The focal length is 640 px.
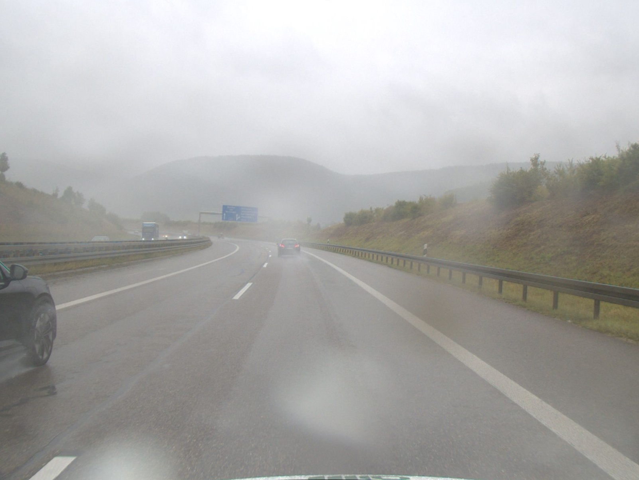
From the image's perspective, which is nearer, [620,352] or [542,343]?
[620,352]

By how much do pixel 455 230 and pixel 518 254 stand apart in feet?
52.7

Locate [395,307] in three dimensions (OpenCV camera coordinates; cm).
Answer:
(171, 145, 1454)

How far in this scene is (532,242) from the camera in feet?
99.0

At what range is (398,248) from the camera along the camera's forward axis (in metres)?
56.2

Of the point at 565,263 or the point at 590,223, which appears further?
the point at 590,223

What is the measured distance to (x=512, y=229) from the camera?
35.0 m

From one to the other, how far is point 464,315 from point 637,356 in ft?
16.1

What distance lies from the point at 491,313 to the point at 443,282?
10.0m

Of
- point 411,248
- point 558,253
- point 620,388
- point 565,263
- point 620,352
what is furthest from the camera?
point 411,248

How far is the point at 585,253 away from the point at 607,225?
7.41ft

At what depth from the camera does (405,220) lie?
7286 cm

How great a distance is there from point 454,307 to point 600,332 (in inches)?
170

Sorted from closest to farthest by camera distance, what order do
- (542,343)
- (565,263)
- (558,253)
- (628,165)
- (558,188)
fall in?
(542,343) < (565,263) < (558,253) < (628,165) < (558,188)

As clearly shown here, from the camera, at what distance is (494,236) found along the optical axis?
119 ft

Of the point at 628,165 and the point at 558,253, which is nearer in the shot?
the point at 558,253

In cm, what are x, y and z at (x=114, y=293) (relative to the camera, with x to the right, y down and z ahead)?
(-580, 144, 1836)

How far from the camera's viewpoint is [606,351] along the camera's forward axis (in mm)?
8948

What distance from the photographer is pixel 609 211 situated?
26874 mm

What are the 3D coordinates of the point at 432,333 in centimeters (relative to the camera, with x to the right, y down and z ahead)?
(185, 145, 1056)

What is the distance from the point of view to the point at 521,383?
690 cm

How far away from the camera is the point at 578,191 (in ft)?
111

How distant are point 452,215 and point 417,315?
4189cm
